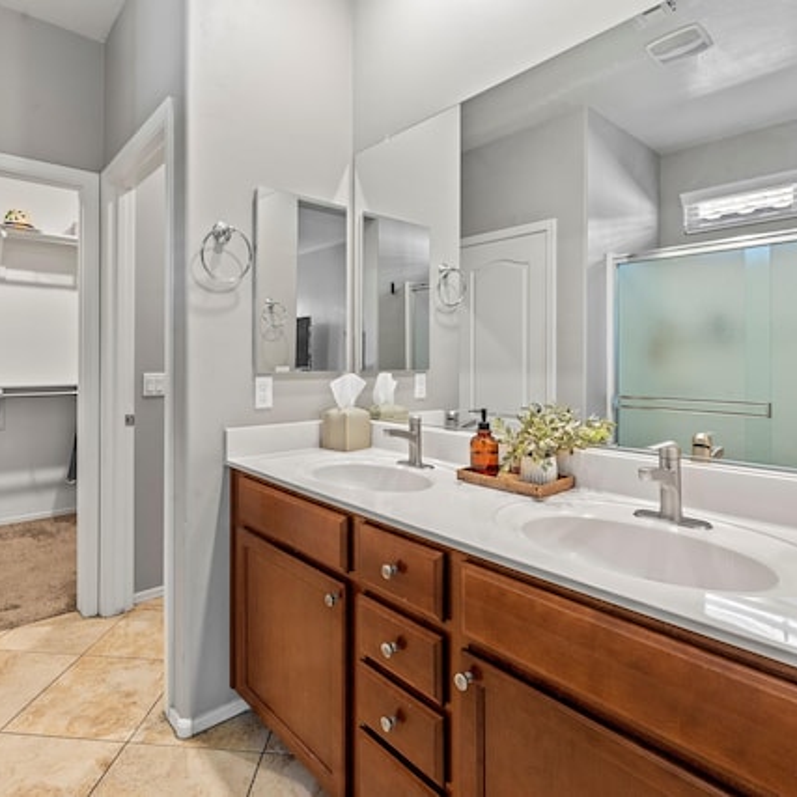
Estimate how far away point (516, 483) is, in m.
1.359
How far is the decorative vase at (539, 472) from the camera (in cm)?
135.4
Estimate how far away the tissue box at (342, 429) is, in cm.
196.6
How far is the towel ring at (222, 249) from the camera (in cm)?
179.6
